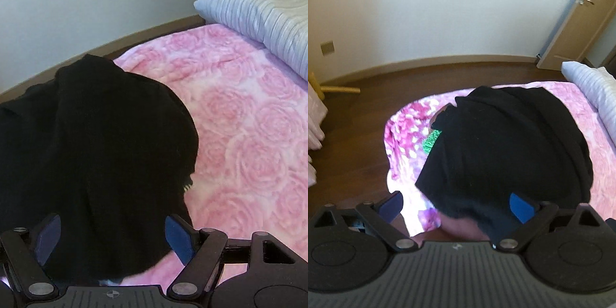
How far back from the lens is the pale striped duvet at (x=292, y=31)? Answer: 48.1 cm
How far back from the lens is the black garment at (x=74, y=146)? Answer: 27.3 cm
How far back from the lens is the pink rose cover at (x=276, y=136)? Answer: 47.2 cm
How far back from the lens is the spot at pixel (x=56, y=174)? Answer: 25.0 cm
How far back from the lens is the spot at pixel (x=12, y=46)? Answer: 106.2 cm
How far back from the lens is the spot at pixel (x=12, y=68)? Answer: 115.4 cm
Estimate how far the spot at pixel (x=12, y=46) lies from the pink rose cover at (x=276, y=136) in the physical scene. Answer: 130.9 cm
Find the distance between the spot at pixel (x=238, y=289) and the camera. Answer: 5.6 cm
